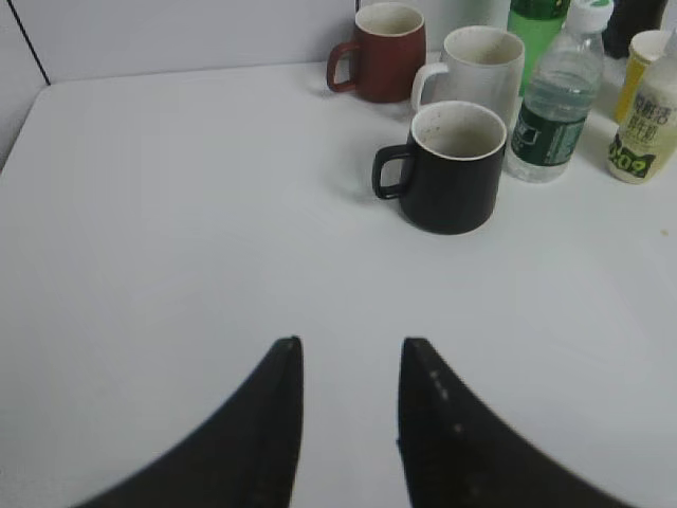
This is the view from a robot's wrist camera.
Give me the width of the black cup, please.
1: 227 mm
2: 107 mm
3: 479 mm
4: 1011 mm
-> 2
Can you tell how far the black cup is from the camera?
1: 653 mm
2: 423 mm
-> 2
